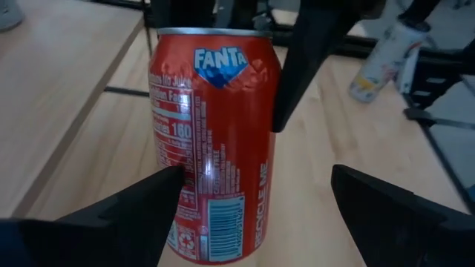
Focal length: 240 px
Tapping the white can near [403, 38] on its right side as the camera sees it: will that move the white can near [403, 38] away from the red can near [215, 66]? No
Would 'it's to the left of the red can near [215, 66]' be a correct hint for locating the white can near [403, 38] in this photo? No
If the two objects were slid sideways until they lined up along the camera's line of sight, which would block the other from view, the white can near [403, 38] or the red can near [215, 66]? The red can
